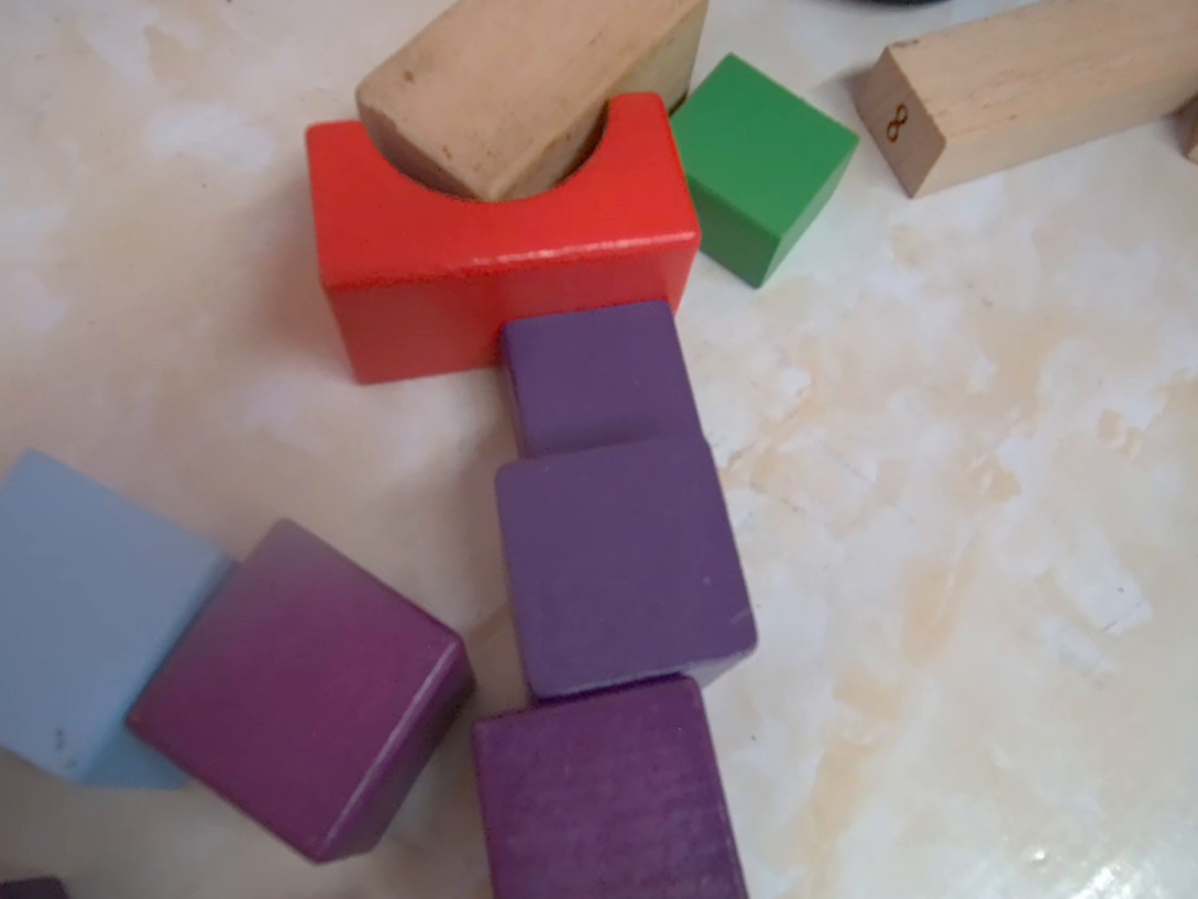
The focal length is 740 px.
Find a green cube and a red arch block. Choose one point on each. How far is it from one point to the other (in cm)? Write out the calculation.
Green cube: at (762, 168), depth ~ 13.4 cm
Red arch block: at (496, 252), depth ~ 11.0 cm
Difference in the image plane ~ 5.1 cm
Depth difference = 13.4 - 11.0 = 2.4 cm
Distance = sqrt(difference in the image plane**2 + depth difference**2) = sqrt(5.1**2 + 2.4**2) = 5.6 cm
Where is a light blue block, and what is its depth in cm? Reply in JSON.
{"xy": [40, 610], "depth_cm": 8.9}
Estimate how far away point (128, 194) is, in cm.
14.1
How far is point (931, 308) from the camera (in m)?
0.147
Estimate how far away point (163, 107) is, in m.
0.147
